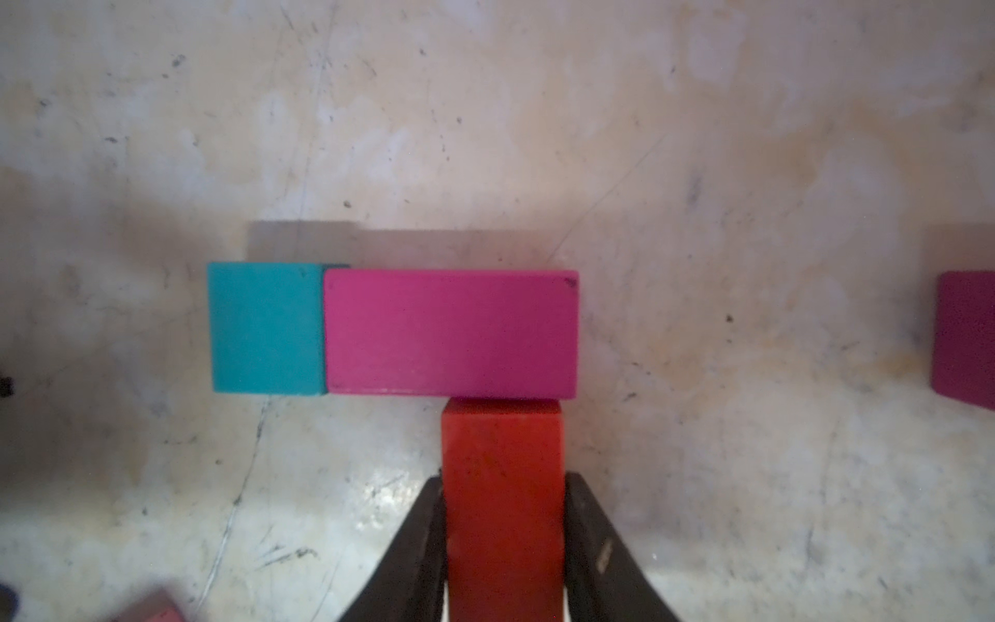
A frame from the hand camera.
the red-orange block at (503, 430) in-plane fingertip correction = 0 mm to the right, 27 mm up.
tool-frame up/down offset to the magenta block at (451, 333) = 46 mm up.
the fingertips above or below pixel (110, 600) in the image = Above.
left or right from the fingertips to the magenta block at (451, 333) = Left.
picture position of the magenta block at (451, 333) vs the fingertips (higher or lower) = Higher.
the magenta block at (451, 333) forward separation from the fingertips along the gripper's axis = 8 mm.
